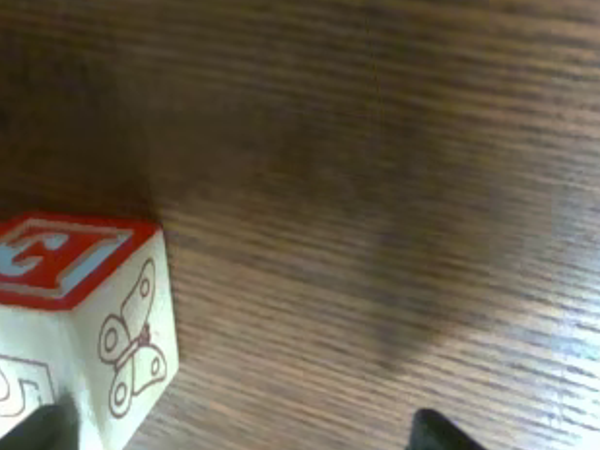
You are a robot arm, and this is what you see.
Query: For this image, is point (540,8) less than 42 mm away from the camera?
Result: No.
Query: Give me the depth of point (492,435). Measure in millimetres.
Result: About 112 mm.
Query: From this vantage point, how far off is point (503,340), in millimetres?
Result: About 104 mm.
Query: What is the depth value of point (552,121), in millimetres?
Result: About 88 mm.
Query: What's the camera's distance to point (282,158), in millimetres?
Result: About 101 mm.
